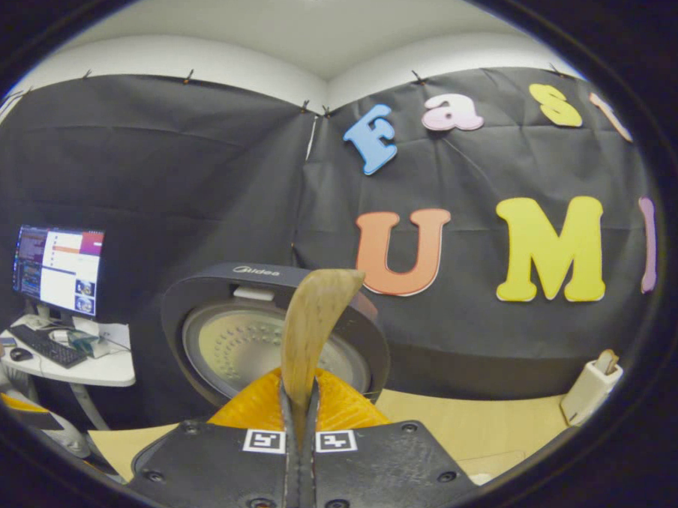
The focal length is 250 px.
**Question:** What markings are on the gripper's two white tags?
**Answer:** Black square marker patterns

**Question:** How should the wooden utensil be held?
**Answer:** Grip it firmly enough that it doesn't twist or slip, but without crushing the wood.

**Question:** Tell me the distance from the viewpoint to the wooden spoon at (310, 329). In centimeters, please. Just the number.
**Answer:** 9.7

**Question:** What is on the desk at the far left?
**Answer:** It is a computer monitor with a keyboard and mouse in front of it.

